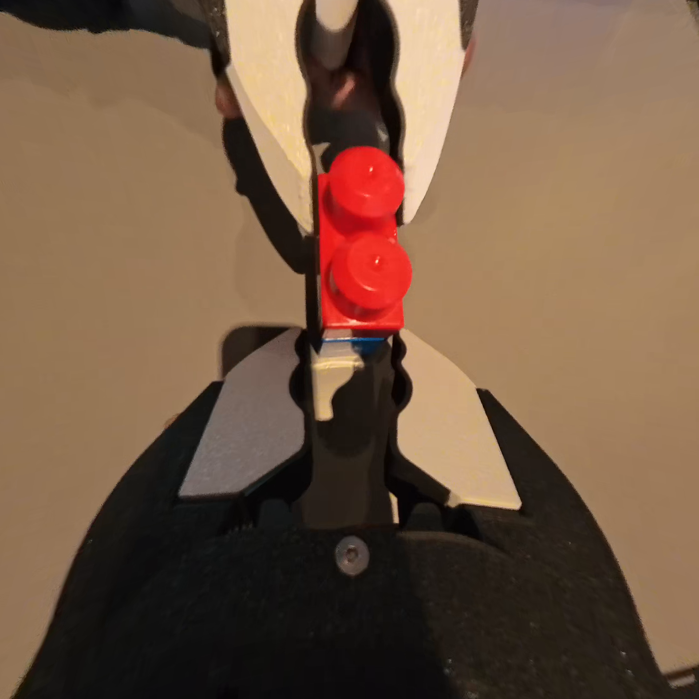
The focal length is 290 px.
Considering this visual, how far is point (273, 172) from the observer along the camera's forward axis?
0.107 metres

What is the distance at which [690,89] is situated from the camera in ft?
0.832

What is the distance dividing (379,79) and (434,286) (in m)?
0.104

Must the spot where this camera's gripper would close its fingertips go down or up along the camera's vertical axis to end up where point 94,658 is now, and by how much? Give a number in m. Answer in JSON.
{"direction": "down", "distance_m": 0.049}

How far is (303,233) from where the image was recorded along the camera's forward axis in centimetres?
17.9

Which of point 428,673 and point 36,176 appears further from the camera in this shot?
point 36,176

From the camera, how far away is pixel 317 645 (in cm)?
4.1

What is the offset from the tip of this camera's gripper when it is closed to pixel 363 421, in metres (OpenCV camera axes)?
(0.007, 0.048, 0.017)

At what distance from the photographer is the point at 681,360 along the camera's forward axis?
7.76 inches

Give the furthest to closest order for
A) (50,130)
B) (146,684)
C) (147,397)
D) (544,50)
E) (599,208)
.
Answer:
(544,50) > (599,208) > (50,130) > (147,397) > (146,684)

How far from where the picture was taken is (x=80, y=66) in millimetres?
182

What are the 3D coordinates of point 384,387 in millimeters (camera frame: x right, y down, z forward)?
(20, 22, 167)

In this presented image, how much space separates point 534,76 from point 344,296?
0.938ft

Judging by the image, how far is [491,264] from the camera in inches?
7.61

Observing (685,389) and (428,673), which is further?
(685,389)

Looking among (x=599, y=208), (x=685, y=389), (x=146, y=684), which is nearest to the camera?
(x=146, y=684)

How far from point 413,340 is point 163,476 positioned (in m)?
0.092

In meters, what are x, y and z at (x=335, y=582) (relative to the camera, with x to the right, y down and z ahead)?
(-0.002, 0.037, 0.047)

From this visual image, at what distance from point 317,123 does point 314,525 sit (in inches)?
9.65

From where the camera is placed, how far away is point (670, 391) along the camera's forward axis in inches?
7.53

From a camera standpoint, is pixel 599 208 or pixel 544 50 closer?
pixel 599 208

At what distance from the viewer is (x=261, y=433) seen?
7.6 centimetres

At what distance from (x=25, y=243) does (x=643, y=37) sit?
1.627 ft

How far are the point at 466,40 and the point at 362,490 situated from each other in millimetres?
189

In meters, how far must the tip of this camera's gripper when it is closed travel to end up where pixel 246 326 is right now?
0.061

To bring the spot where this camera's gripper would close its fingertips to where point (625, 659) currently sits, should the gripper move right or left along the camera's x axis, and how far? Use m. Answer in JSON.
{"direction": "right", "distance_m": 0.040}

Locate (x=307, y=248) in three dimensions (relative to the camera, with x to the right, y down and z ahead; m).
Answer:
(-0.026, -0.061, 0.178)
